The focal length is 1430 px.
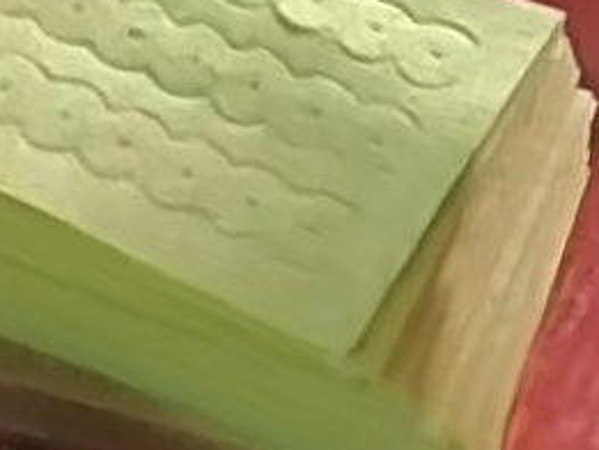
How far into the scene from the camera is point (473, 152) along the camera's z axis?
0.348 meters

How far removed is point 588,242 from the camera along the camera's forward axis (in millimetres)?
496

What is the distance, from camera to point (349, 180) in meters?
0.345

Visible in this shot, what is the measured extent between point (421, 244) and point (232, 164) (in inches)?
2.04

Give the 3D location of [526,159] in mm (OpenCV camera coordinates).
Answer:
(60, -17, 374)

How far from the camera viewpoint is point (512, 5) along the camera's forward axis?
37.3 centimetres

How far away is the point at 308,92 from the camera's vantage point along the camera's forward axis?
36.1 centimetres

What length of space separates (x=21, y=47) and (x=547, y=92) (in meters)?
0.138

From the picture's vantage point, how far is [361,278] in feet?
1.073

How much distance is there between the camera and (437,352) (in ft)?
1.127

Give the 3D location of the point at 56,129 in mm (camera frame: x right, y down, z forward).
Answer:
(-60, -24, 359)

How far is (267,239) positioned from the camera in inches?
13.28

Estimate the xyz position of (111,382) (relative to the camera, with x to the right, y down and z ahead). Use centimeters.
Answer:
(-5.3, 4.5, 41.0)

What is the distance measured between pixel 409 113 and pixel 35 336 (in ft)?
0.410

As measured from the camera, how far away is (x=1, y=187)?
34.5 centimetres
